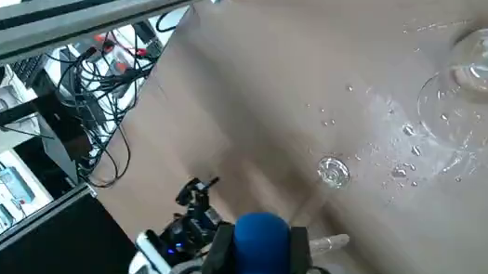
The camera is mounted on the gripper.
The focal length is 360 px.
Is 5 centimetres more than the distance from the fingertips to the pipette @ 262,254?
Yep

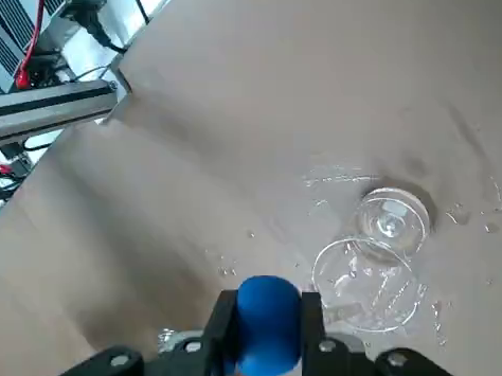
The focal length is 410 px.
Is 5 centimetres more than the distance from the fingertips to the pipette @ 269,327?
Yep

